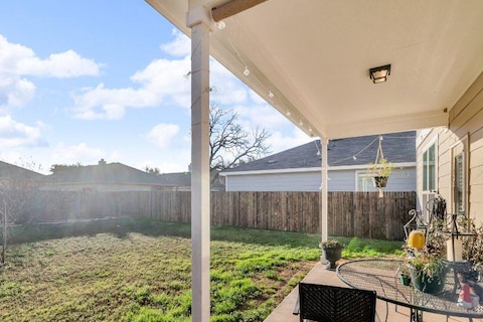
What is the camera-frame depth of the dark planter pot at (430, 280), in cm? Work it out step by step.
Opposite edges: (411, 280), (445, 280)
Physical span parallel to the image plane: about 23.5 cm
Span in the image = 445 - 411 = 34 px
Focal length: about 260 px
Distance = focal length * physical span / span in the image = 260 * 23.5 / 34 = 179.7 cm
